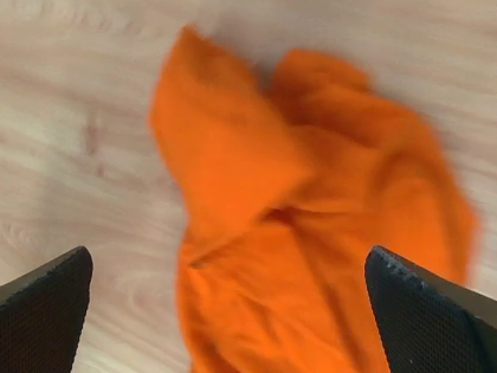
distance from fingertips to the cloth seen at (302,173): 119 millimeters
